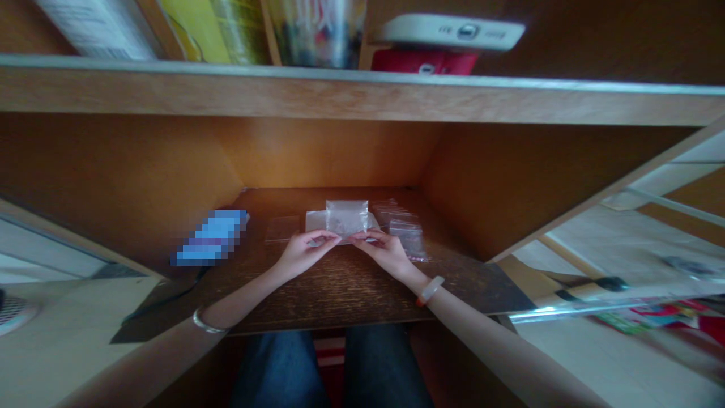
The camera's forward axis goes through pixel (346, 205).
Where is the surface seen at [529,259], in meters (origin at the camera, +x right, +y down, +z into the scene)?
(0.465, 0.183, 0.459)

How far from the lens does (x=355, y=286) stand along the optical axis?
0.30 meters

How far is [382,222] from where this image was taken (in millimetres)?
444

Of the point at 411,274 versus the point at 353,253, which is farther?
the point at 353,253

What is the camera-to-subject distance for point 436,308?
0.815 feet

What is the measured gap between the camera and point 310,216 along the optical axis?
0.46 m

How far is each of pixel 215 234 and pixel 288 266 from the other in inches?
7.35

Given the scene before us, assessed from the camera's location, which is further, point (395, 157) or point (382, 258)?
point (395, 157)

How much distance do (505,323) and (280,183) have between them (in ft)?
2.09

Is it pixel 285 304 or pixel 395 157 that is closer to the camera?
pixel 285 304

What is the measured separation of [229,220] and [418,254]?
0.40 metres

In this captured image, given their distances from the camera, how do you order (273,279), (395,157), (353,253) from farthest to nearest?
(395,157) → (353,253) → (273,279)

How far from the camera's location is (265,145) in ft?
1.53

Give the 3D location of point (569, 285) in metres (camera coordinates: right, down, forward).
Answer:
(0.500, 0.238, 0.404)

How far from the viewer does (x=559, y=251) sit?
0.40 metres

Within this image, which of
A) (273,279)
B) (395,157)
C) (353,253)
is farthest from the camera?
(395,157)

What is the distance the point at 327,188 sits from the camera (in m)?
0.61

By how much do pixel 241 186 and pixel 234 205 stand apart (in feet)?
0.28

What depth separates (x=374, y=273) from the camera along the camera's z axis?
1.070 ft

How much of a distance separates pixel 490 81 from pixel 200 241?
0.46m

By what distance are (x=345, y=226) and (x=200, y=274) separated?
0.28m

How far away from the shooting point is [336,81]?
0.10 metres

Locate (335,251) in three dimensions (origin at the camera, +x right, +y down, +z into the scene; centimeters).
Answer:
(-2.2, 12.3, 36.3)
